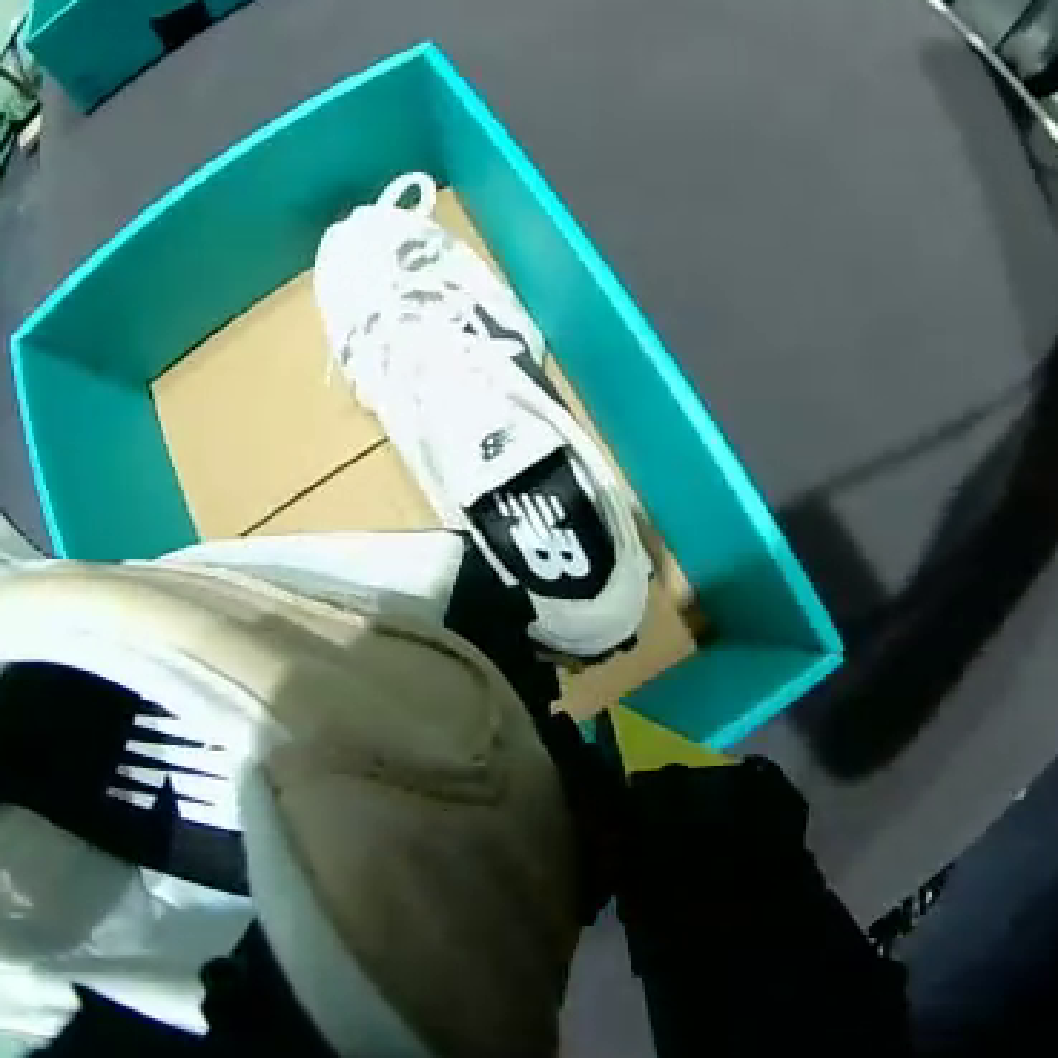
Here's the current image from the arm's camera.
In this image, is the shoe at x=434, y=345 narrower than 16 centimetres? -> Yes.
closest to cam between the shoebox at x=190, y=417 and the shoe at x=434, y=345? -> shoe
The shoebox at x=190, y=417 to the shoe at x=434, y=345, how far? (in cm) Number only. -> 21.7
